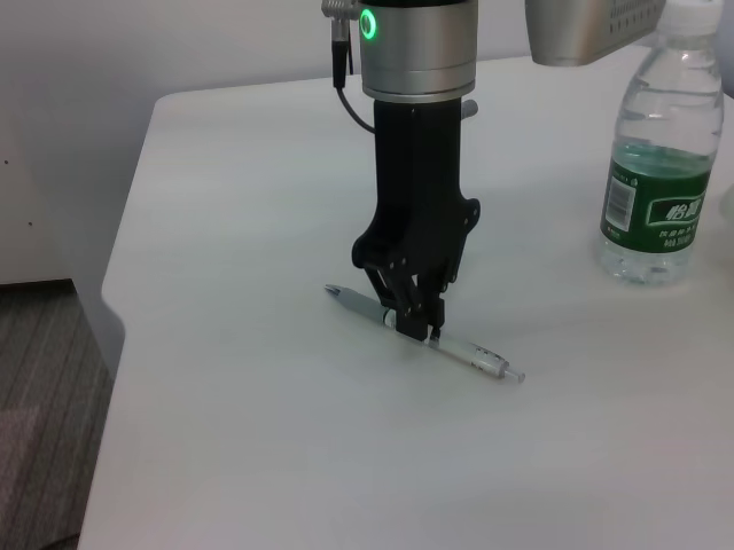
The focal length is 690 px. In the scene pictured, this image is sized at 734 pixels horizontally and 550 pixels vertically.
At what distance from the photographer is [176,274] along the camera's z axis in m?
0.505

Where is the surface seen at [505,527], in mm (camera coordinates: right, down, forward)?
(60, 116, 322)

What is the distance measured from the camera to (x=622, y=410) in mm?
377

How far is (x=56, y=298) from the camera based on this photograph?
5.968 feet

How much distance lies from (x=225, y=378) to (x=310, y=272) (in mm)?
115

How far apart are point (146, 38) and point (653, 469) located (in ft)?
2.205

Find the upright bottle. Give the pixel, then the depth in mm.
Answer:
[663, 159], 412 mm

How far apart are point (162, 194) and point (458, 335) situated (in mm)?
314

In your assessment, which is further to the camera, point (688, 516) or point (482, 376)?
point (482, 376)

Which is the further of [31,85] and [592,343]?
[31,85]

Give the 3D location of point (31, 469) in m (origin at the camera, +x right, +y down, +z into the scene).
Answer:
(-0.663, 0.372, 1.355)

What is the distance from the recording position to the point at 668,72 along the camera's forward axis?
399 millimetres

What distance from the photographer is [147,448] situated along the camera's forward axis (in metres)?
0.373

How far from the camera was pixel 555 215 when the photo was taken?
1.788ft

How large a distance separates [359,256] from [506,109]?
414 millimetres

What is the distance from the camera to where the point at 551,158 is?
2.052ft

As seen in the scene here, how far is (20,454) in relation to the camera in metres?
1.388

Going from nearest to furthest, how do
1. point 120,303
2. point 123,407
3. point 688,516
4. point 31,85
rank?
point 688,516, point 123,407, point 120,303, point 31,85
